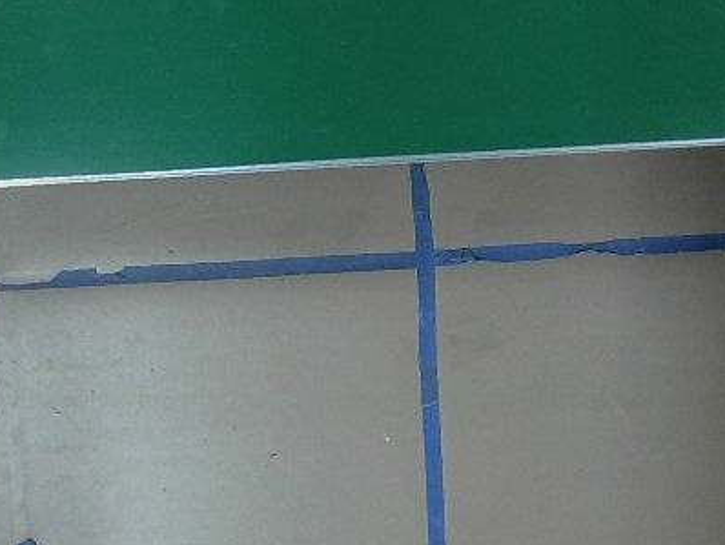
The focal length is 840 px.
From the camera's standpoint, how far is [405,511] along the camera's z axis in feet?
1.630

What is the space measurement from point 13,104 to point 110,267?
11.7 centimetres

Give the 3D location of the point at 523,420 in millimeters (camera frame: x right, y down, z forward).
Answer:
(95, 87, 497)

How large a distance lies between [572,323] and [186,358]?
0.227 m

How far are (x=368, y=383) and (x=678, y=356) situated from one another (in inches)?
7.15

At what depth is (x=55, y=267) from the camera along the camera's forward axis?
0.490 metres

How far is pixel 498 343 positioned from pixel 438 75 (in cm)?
16.5

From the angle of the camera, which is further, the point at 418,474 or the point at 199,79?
the point at 418,474

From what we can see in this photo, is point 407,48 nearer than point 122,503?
Yes

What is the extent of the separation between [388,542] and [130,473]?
16.0cm

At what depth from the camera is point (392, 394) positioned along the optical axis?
49.5cm

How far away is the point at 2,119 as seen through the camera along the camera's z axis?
0.405 meters

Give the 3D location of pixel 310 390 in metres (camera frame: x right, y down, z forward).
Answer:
(-0.031, 0.070, 0.494)

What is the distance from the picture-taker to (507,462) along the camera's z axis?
497 mm

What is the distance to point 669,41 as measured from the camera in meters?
0.416

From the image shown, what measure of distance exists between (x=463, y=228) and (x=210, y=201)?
0.148m

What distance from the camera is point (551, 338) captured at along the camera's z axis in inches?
19.52

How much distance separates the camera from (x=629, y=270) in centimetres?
49.6

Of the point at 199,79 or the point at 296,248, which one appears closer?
the point at 199,79

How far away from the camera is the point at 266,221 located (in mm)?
491

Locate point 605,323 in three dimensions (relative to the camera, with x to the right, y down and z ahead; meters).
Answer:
(0.142, 0.030, 0.496)
